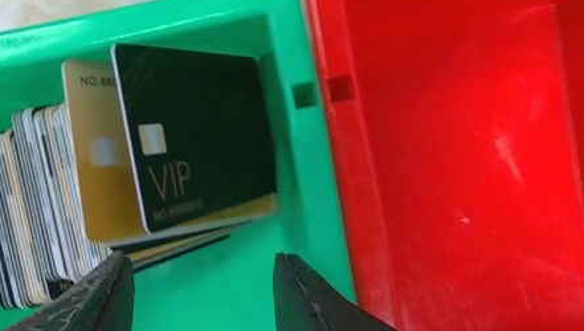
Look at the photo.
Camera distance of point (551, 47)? 0.244 metres
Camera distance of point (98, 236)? 0.156 metres
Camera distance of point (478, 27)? 0.238 metres
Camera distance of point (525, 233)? 0.244 metres
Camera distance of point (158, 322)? 0.230 metres
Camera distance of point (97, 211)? 0.156 metres
